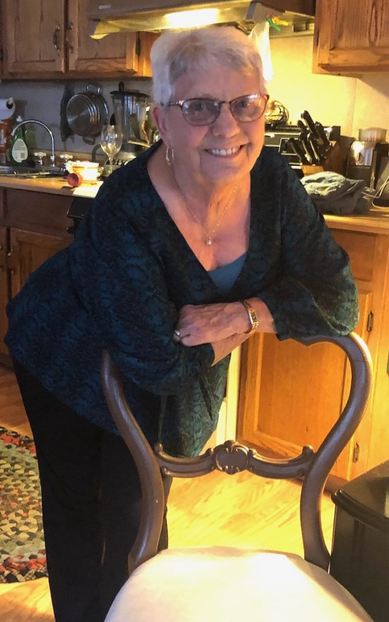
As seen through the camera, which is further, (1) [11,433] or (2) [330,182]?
(1) [11,433]

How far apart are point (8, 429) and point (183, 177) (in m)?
1.66

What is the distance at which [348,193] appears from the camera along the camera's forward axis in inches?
72.5

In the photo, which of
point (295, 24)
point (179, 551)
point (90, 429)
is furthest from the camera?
point (295, 24)

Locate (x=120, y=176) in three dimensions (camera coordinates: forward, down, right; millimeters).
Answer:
(1022, -220, -121)

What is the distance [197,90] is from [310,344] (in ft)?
1.43

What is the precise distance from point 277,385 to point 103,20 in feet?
5.46

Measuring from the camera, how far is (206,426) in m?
1.20

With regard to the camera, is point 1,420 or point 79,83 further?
point 79,83

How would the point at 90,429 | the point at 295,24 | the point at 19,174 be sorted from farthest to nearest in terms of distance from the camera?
1. the point at 19,174
2. the point at 295,24
3. the point at 90,429

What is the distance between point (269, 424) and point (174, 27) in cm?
163

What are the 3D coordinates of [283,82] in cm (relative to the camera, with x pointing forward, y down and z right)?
(247, -90, 35)

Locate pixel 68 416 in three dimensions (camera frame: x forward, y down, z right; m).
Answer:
(1.17, 0.20, -0.24)

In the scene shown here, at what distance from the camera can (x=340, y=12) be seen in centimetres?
200

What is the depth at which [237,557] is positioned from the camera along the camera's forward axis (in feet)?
3.15

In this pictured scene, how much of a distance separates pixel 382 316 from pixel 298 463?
3.01ft

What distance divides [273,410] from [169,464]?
1.13m

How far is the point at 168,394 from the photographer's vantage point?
102cm

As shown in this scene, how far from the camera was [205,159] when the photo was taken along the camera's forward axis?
97cm

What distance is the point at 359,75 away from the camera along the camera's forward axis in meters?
2.24

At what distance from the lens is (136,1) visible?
2.37m

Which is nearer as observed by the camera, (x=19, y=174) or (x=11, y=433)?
(x=11, y=433)

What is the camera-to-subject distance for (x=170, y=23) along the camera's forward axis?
2.50 metres
